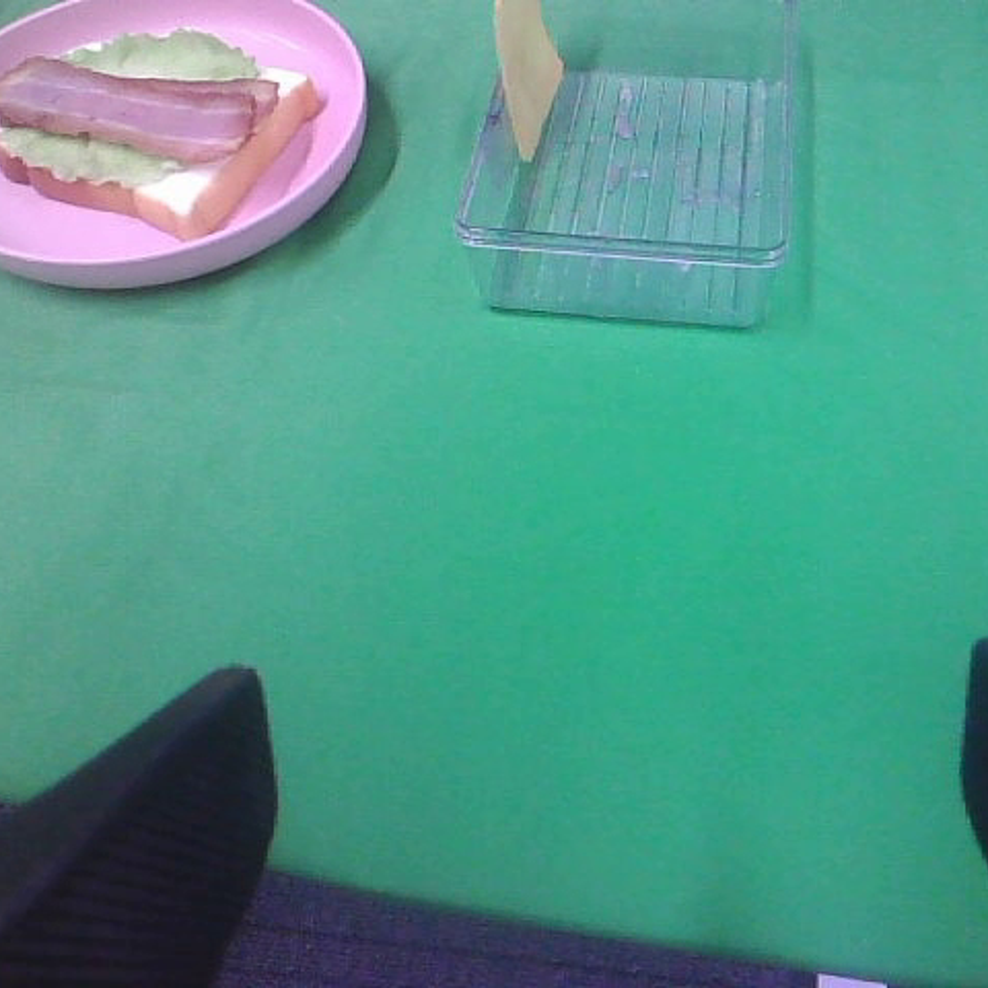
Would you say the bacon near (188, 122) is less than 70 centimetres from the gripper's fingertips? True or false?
True
